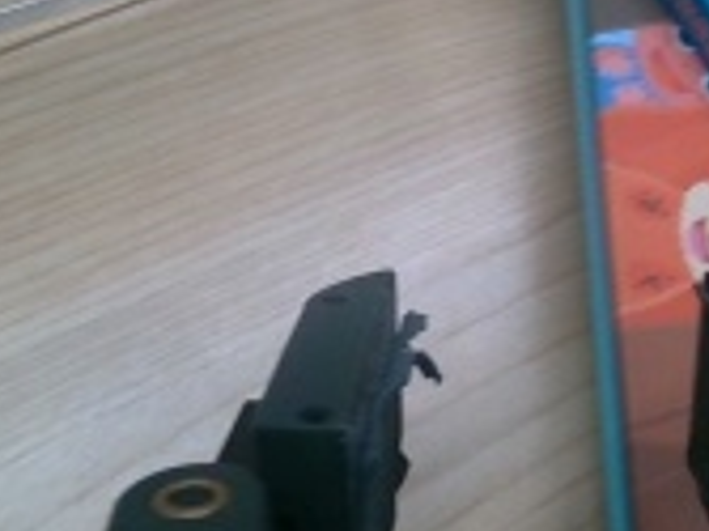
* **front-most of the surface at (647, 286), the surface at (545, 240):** The surface at (647, 286)
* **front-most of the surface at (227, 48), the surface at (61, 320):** The surface at (61, 320)
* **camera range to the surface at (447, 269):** 0.15 m
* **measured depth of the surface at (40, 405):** 0.13 m
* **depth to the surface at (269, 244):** 0.14 m
